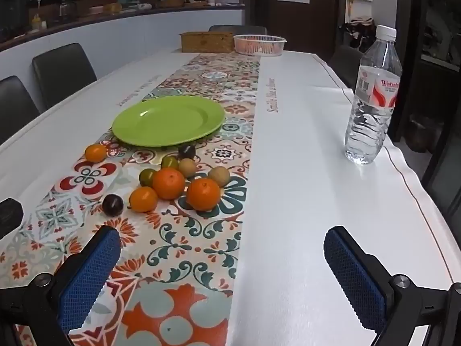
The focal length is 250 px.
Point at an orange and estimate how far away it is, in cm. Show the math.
Position in the image: (168, 182)
Edges: (151, 183), (184, 183)
Apparent span = 184 - 151 = 33 px
Real span ≈ 4.1 cm
Distance = focal length × real span / apparent span = 250 × 4.1 / 33 = 31.1 cm
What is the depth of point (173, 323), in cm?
17.7
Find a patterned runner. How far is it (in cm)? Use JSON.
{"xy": [152, 335], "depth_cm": 16.5}
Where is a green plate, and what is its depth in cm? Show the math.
Position in the image: (174, 120)
Edges: (112, 128), (224, 114)
Apparent span = √((224 - 112)² + (128 - 114)²) = 113 px
Real span ≈ 22.0 cm
Distance = focal length × real span / apparent span = 250 × 22.0 / 113 = 48.7 cm
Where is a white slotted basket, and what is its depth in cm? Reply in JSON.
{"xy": [249, 45], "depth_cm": 110.3}
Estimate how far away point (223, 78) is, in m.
0.767
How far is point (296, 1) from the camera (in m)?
2.119
